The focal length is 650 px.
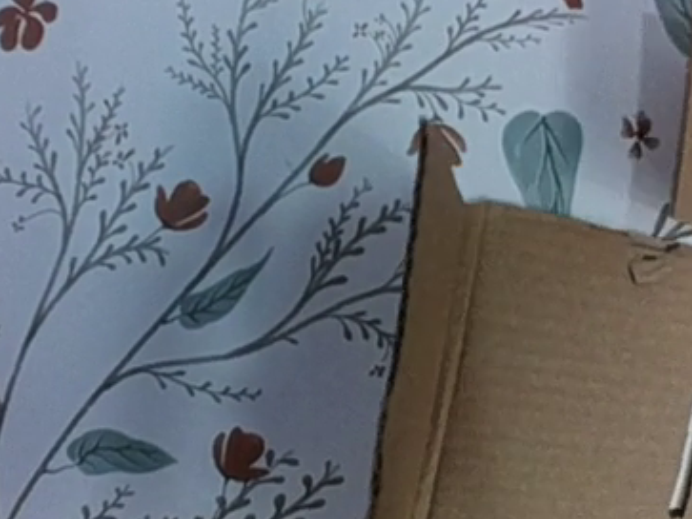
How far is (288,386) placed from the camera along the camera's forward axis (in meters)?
0.13

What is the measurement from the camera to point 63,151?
13.1 cm

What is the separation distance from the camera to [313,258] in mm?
134

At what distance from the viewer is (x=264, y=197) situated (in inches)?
5.26

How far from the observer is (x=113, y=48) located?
13.3 centimetres

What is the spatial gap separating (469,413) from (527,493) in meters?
0.02

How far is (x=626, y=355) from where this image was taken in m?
0.14

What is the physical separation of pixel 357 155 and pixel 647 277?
0.233ft

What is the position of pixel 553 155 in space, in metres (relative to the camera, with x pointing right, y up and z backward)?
(0.046, 0.023, -0.138)

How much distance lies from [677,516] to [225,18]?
0.16 m

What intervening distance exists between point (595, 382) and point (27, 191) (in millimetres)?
131

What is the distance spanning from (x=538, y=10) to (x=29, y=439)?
0.15 metres

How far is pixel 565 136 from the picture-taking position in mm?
139

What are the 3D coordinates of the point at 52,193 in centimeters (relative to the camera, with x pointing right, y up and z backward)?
(-6.4, 1.4, -13.1)

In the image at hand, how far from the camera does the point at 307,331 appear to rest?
0.13 meters

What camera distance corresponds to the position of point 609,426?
133 millimetres

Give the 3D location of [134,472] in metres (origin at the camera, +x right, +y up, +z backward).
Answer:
(-0.045, -0.045, -0.129)

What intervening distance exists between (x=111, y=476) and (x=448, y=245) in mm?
87
